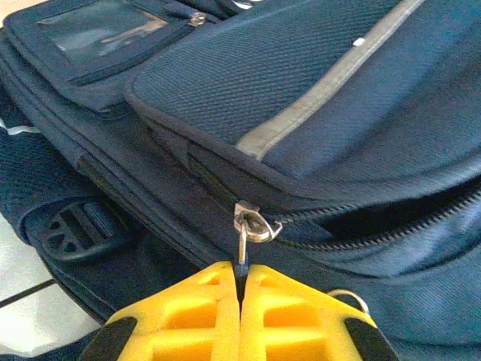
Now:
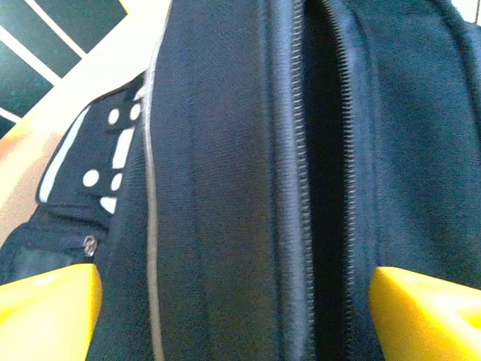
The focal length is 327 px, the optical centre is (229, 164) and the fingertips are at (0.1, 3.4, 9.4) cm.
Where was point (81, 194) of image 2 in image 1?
out of view
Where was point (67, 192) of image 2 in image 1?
out of view
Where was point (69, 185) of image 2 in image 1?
out of view
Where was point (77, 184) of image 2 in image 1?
out of view
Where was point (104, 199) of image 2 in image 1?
[236, 2]
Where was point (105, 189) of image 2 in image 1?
out of view
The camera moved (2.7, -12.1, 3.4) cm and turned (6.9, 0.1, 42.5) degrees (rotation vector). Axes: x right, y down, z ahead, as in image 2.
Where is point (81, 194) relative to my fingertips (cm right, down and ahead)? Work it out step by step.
Match in image 1: out of view, so can't triangulate
Depth by eye ≈ 28.2 cm
Right of the camera = (x - centre x) × depth / focal length = (81 - 229) × 28.2 / 327 = -12.8 cm
Down from the camera = (y - centre y) × depth / focal length = (194 - 164) × 28.2 / 327 = 2.6 cm
From the fingertips = (right, down, depth) - fingertips = (-12.8, 2.6, 28.2) - (0.1, 3.4, 9.4) = (-12.9, -0.8, 18.8) cm
Between the fingers? no
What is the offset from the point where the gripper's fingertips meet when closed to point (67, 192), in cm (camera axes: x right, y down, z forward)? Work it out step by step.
Match in image 1: out of view, so can't triangulate
Depth by eye ≈ 29.3 cm
Right of the camera = (x - centre x) × depth / focal length = (67 - 229) × 29.3 / 327 = -14.5 cm
Down from the camera = (y - centre y) × depth / focal length = (192 - 164) × 29.3 / 327 = 2.5 cm
From the fingertips = (right, down, depth) - fingertips = (-14.5, 2.5, 29.3) - (0.1, 3.4, 9.4) = (-14.6, -0.9, 19.9) cm
Between the fingers? no
